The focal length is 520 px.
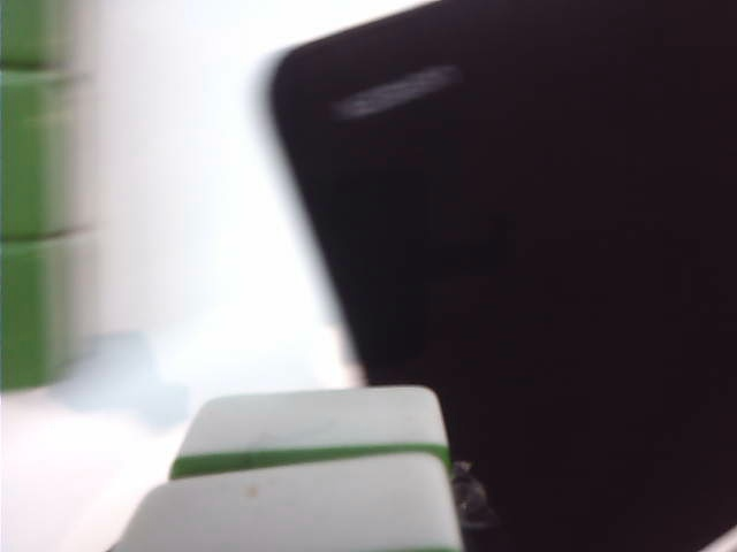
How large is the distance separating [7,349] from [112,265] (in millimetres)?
48

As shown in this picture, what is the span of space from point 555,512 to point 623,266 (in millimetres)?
111

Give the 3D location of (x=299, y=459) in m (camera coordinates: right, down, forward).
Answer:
(-0.012, 0.028, 0.082)

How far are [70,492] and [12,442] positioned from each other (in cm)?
2.4

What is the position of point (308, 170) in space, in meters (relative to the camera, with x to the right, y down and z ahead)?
(-0.022, -0.034, 0.165)

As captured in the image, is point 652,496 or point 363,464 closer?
point 363,464

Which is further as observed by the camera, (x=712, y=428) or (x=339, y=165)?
(x=712, y=428)

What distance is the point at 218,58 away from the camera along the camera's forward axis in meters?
0.154

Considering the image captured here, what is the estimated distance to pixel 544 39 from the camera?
18.1 cm

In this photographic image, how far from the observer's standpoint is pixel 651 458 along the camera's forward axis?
0.795 feet

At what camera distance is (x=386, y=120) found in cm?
16.9

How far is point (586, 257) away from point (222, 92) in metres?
0.145

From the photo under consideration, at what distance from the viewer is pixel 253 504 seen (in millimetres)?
60

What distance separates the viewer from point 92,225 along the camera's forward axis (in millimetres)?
153

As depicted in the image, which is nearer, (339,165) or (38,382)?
(38,382)

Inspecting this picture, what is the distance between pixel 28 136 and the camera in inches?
4.19

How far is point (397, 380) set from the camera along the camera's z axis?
0.191m

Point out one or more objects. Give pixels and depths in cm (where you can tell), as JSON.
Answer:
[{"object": "green band", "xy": [311, 455]}, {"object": "wall", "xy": [29, 196], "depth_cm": 10.8}]
